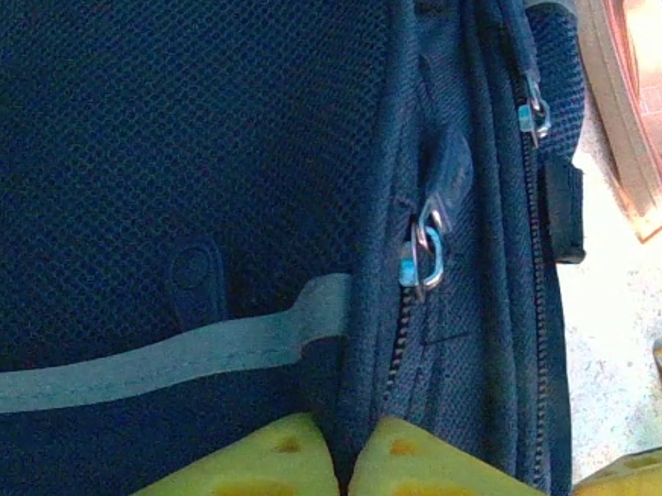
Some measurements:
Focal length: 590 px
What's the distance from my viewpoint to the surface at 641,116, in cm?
45.3 centimetres

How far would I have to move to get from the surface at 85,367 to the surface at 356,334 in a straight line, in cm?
5.3 centimetres

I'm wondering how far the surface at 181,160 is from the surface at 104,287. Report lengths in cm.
2.7 centimetres

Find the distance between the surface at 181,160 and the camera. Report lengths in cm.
10.9 centimetres

